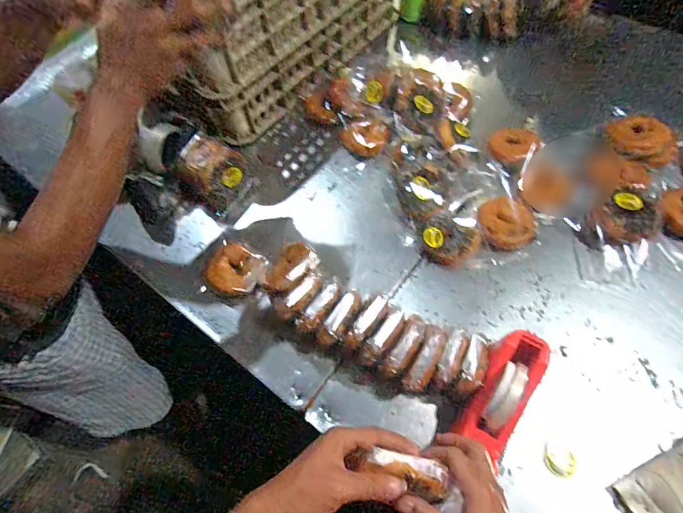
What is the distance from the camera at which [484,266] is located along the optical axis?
70.9cm

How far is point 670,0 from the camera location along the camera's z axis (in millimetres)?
797

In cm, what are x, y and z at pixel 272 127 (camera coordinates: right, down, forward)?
(-15.5, -29.1, 91.8)

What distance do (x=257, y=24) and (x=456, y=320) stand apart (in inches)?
25.14

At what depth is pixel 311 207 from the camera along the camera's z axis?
0.795 metres

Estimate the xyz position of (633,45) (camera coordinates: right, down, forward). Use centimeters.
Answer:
(63.5, -45.9, 85.9)

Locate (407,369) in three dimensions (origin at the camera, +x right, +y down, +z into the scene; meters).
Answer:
(0.091, 0.157, 0.556)

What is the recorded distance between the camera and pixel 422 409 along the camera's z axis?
60.7 cm

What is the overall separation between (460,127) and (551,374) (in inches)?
18.74

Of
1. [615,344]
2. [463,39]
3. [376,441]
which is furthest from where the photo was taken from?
[463,39]

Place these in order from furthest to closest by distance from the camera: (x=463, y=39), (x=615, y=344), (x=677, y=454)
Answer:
(x=463, y=39), (x=615, y=344), (x=677, y=454)

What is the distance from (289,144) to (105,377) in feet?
2.033

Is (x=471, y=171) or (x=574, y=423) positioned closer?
(x=574, y=423)

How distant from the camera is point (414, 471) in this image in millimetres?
369

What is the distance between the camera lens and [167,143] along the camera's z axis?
0.769 m

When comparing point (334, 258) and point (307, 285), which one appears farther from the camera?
point (334, 258)

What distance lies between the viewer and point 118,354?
0.846m

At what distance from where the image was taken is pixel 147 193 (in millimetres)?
774

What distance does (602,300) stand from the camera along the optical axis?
65.7 cm

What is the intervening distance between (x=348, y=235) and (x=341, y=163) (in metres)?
0.167

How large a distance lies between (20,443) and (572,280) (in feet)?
5.221

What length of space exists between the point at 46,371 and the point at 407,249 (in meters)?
0.683

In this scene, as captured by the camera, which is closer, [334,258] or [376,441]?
[376,441]
